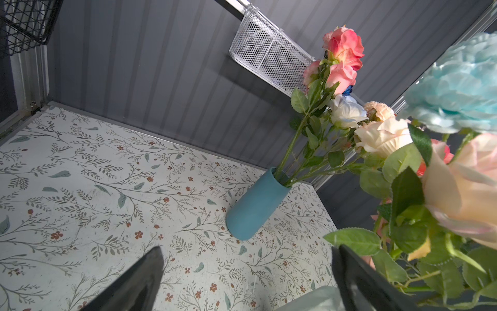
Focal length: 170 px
### The arm must reach the teal vase near (257,204), starting from the pink bloom near (342,73); which direction across the image is that, left or right?
left

### Which way would a fan aimed from the pink bloom near (342,73) at the teal vase near (257,204) push the air, left or right as seen by the camera?
left

